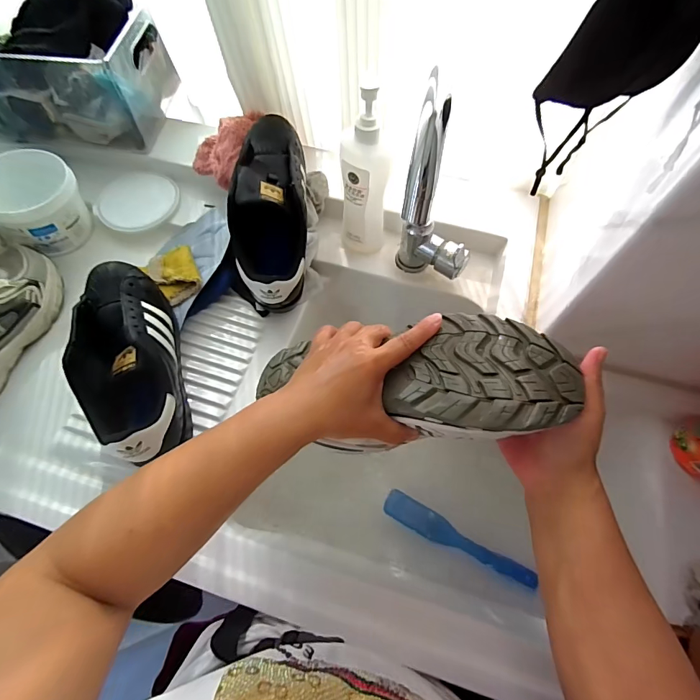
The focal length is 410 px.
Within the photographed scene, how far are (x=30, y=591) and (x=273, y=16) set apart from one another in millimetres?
597

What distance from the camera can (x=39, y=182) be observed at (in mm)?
613

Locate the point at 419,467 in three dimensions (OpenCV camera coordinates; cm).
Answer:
(10.1, 17.0, 58.7)

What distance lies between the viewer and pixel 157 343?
0.449m

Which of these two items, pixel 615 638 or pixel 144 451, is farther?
pixel 144 451

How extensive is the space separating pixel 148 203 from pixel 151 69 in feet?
0.684

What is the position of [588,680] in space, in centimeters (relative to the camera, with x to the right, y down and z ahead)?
(17.0, 23.4, 29.0)

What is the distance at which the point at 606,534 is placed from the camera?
31.3cm

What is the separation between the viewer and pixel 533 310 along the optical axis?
0.516 m

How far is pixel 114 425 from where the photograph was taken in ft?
1.423

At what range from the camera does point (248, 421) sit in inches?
12.44

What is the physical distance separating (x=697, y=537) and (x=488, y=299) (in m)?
0.344

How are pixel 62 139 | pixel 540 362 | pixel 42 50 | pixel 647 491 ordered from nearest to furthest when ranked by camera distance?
pixel 540 362, pixel 647 491, pixel 42 50, pixel 62 139

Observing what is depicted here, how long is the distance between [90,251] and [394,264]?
45.8 cm

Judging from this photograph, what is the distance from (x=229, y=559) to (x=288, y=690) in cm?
22.3

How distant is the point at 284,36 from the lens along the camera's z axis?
1.634ft

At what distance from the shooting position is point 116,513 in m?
0.275

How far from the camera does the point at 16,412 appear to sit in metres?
0.514

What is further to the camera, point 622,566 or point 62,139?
point 62,139

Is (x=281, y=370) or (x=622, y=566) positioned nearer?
(x=622, y=566)

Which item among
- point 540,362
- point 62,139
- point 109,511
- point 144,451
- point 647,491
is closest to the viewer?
point 109,511

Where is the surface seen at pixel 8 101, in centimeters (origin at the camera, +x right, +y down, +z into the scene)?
(-49.7, -36.3, 59.3)

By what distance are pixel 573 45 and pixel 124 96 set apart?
1.845 feet
